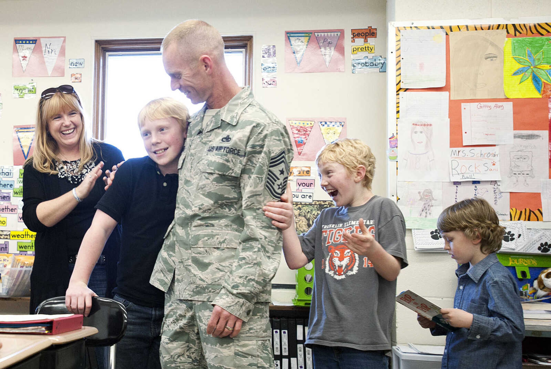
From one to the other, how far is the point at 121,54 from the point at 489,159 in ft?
8.49

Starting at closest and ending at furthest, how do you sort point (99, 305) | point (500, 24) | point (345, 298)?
point (99, 305), point (345, 298), point (500, 24)

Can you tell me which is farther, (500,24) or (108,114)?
(108,114)

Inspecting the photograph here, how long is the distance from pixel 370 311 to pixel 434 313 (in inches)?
8.8

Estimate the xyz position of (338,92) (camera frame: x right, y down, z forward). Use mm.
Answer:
(420, -612, 3131)

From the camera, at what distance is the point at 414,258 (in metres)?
2.64

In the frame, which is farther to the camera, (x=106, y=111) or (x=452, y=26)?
(x=106, y=111)

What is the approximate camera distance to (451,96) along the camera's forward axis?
2691 millimetres

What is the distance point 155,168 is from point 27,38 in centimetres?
242

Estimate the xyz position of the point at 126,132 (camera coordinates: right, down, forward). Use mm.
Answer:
(-1077, -376, 3387)

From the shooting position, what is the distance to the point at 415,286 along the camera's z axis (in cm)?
264

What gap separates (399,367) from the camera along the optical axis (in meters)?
2.42

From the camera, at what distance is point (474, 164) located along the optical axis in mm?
2637

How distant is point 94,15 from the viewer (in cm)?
332

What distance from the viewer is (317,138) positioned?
310cm

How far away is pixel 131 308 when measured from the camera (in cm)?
150

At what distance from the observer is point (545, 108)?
2.63 m

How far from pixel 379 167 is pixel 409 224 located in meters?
0.55

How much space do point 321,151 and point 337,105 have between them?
4.21 feet

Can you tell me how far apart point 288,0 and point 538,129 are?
5.83 ft

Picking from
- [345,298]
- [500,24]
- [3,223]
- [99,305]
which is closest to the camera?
[99,305]

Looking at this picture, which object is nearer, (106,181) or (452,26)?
(106,181)

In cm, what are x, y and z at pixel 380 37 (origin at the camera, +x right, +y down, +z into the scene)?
(71, -98, 313)
